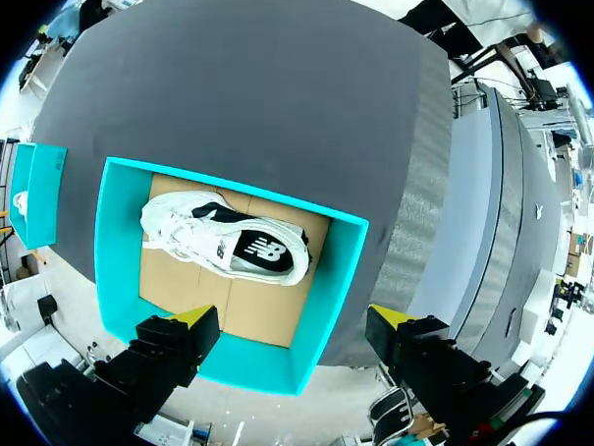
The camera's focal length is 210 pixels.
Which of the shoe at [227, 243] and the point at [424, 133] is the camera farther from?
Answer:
The more distant is the point at [424, 133].
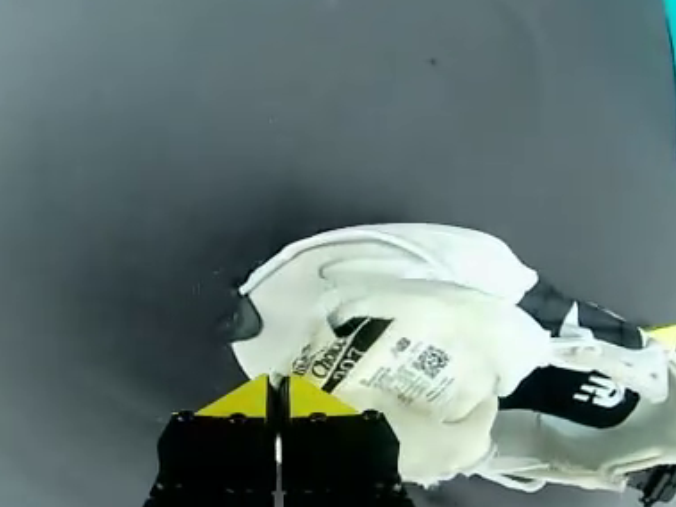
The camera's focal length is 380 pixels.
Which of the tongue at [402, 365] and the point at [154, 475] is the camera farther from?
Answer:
The more distant is the point at [154, 475].
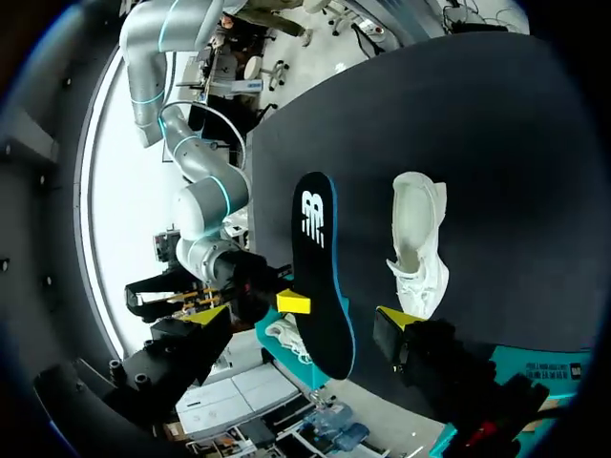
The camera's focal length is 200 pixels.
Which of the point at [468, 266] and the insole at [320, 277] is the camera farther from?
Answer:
The more distant is the point at [468, 266].
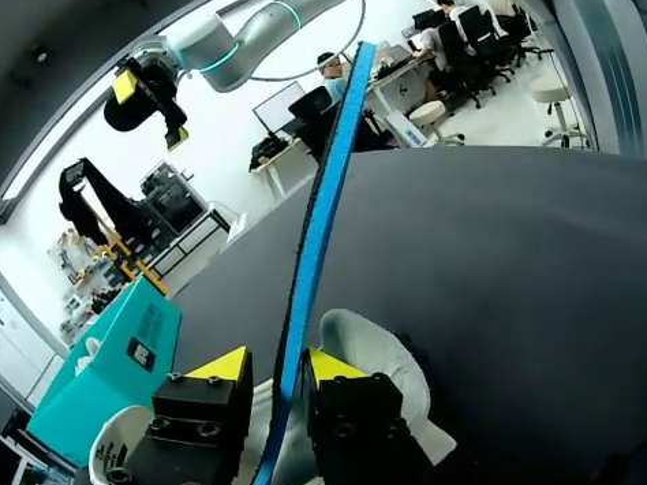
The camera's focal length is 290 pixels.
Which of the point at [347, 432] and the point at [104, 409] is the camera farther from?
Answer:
The more distant is the point at [104, 409].
